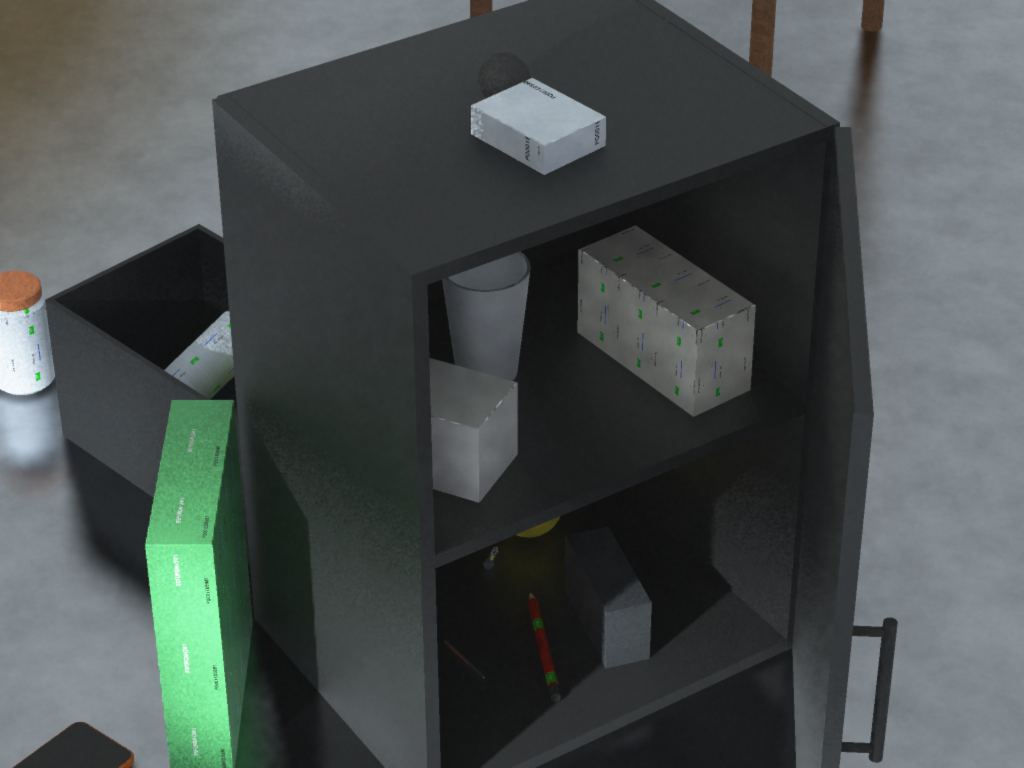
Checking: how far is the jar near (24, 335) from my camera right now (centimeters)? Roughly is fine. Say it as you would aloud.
two hundred sixty-nine centimetres
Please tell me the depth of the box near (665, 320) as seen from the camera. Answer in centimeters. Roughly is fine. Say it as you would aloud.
two hundred twenty centimetres
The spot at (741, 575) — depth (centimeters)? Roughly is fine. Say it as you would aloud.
two hundred forty-three centimetres
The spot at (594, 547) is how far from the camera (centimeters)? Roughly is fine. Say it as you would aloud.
two hundred forty centimetres
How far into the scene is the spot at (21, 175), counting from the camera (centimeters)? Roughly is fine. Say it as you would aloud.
three hundred ten centimetres
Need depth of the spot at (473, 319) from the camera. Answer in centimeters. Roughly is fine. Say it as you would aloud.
two hundred twenty centimetres
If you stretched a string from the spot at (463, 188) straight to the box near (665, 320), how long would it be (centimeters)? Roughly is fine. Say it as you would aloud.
twenty-eight centimetres
